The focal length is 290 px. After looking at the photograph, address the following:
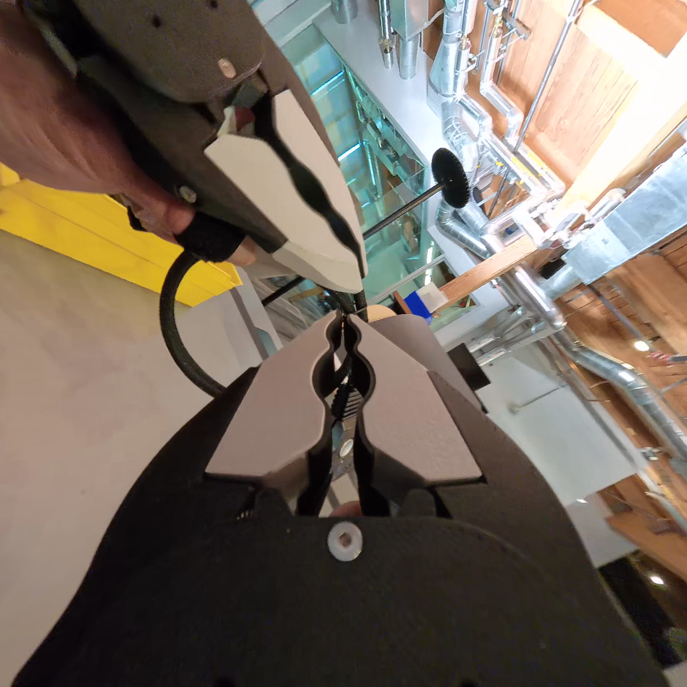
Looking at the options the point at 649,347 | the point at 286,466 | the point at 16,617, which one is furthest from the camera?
the point at 649,347

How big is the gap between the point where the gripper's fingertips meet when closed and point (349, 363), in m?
0.04

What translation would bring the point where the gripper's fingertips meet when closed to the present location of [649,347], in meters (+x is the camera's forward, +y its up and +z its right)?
(2.514, -0.053, 2.835)

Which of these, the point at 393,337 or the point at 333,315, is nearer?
the point at 333,315

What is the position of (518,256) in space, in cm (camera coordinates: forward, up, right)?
(278.3, 84.1, 168.8)

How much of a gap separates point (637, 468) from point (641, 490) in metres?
1.46

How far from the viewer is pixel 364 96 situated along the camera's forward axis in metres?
4.38

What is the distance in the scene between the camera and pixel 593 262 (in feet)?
7.17

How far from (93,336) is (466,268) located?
449.0 centimetres

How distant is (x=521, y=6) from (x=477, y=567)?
13.497 feet

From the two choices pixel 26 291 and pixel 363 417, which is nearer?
pixel 363 417

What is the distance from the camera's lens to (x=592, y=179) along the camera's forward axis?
214.2 cm

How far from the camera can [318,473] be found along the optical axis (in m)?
0.08

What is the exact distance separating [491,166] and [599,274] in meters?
2.02

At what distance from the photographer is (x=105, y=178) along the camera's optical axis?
115 mm

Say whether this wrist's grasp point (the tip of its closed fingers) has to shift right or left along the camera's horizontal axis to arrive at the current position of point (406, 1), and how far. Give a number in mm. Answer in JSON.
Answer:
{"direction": "right", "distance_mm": 590}

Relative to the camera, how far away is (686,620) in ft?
14.69

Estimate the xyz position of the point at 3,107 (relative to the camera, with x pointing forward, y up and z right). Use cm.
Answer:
(10.1, 8.3, -11.9)

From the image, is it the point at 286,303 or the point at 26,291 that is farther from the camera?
the point at 286,303

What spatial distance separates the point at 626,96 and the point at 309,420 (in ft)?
11.65

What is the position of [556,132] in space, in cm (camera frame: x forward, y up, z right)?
(284.6, 208.3, 210.1)

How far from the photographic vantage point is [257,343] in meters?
0.72

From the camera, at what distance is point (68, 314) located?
0.30 m

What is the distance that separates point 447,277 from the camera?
184.75 inches

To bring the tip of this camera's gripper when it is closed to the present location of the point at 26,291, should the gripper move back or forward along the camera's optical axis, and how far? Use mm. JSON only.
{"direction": "forward", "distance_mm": 126}

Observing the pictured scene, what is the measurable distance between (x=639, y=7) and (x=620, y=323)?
289.7cm

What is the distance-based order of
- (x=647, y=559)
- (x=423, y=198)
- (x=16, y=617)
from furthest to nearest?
(x=647, y=559) → (x=423, y=198) → (x=16, y=617)
